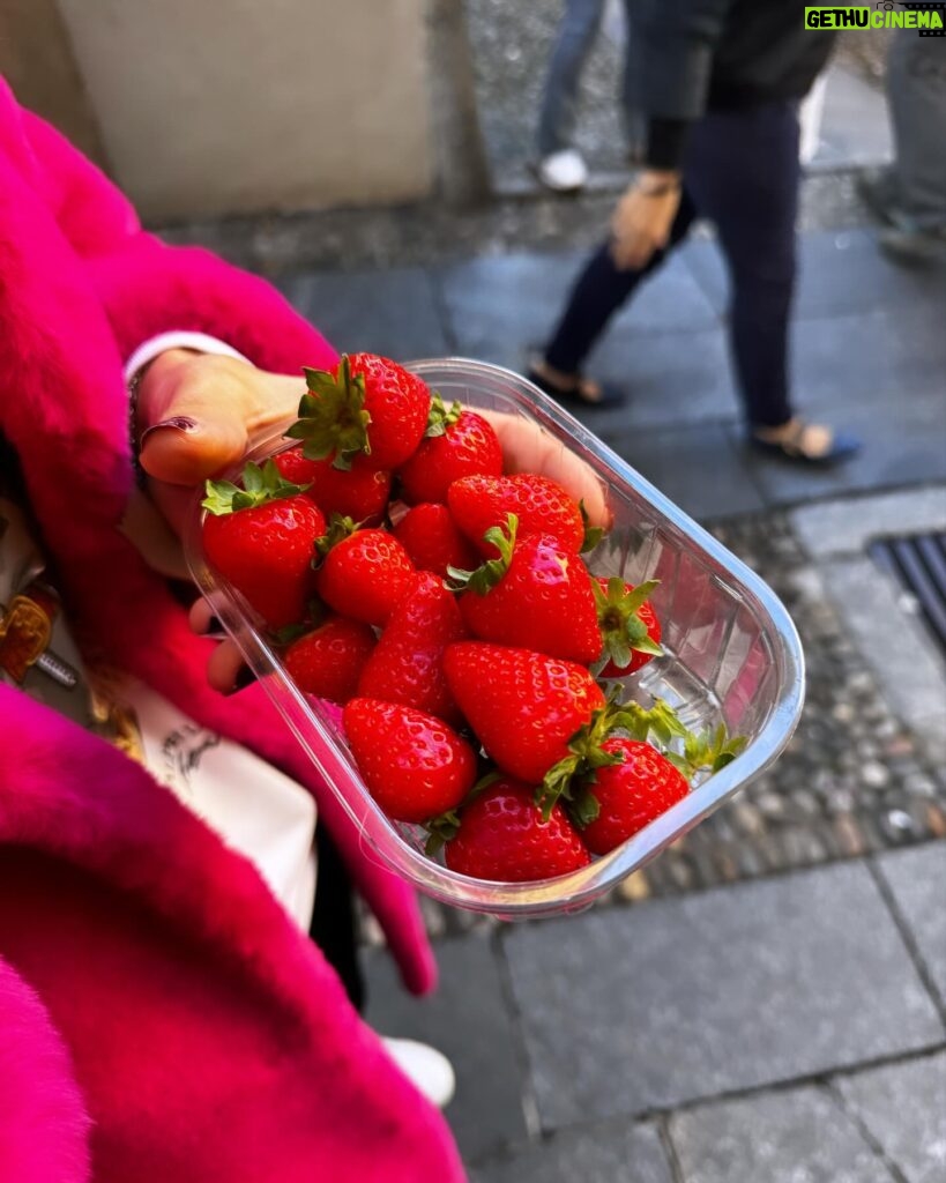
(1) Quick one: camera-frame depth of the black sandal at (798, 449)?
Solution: 2.4m
